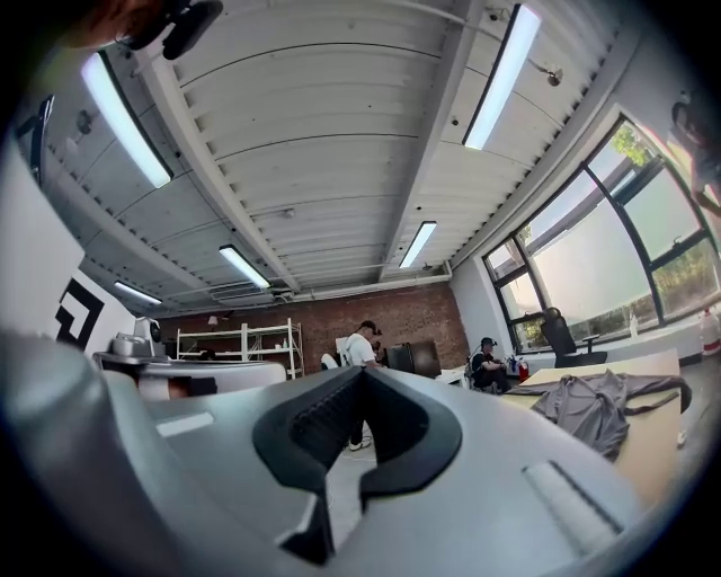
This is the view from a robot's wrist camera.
<question>Estimate the true distance between pixel (284, 216) and pixel (414, 322).</question>
<answer>3.3 m</answer>
<question>Pixel (414, 322) is further than pixel (284, 216) by how much?</question>
<answer>1.9 m</answer>
<question>depth from camera for pixel (293, 232)</question>
<answer>2.1 m</answer>
<question>Can you tell how far pixel (474, 310) is from the camera?</question>
<answer>3.3 m</answer>
<question>Determine whether pixel (346, 284) is located at a distance greater than 7 m from the camera. (Y/N)</question>
<answer>N</answer>
<question>How far are pixel (404, 206) and pixel (346, 284) from each other?</question>
<answer>2.6 m</answer>
<question>Is pixel (404, 206) more than 0.92 m from where the picture was taken? (Y/N)</question>
<answer>Y</answer>
